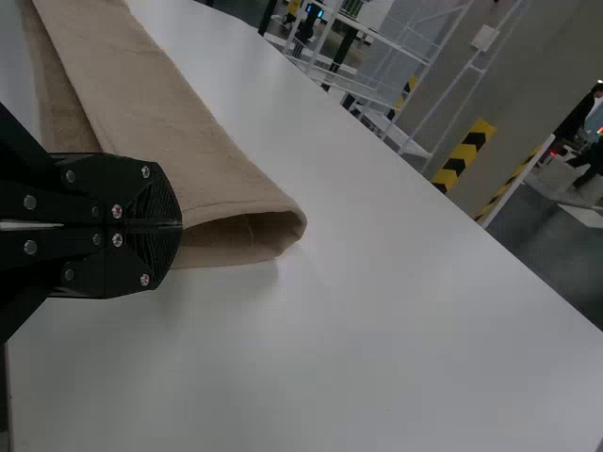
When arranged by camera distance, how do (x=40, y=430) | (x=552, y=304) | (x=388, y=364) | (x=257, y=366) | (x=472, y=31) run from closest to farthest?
(x=40, y=430)
(x=257, y=366)
(x=388, y=364)
(x=552, y=304)
(x=472, y=31)

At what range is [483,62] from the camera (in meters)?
2.104

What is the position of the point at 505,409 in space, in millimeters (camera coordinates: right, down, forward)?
(157, 146, 289)

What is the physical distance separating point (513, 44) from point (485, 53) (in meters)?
0.146

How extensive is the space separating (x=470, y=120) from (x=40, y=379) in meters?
2.426

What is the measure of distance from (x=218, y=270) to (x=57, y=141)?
0.167m

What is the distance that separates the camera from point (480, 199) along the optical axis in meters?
2.724

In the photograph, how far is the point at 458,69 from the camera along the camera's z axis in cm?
226.9

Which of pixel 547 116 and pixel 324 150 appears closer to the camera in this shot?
pixel 324 150

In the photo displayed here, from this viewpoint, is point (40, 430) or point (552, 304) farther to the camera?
point (552, 304)

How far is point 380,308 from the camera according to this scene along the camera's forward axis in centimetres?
31.9

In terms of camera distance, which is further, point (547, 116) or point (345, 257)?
point (547, 116)

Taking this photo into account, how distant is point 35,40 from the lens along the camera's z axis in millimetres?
409

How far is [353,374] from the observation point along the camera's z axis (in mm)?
250

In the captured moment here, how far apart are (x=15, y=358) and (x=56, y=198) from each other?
0.339 ft

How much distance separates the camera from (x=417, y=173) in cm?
66.0

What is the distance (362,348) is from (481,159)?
2.398 metres

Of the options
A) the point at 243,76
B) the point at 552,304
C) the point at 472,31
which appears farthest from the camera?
the point at 472,31

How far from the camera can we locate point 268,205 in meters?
0.274

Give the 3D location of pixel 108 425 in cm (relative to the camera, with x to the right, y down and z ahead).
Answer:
(-8.6, 8.9, 16.1)

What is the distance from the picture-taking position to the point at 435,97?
239.3 cm

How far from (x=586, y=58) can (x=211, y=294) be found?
271.6 centimetres

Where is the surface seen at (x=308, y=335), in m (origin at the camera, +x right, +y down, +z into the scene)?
(0.002, 0.078, 0.258)
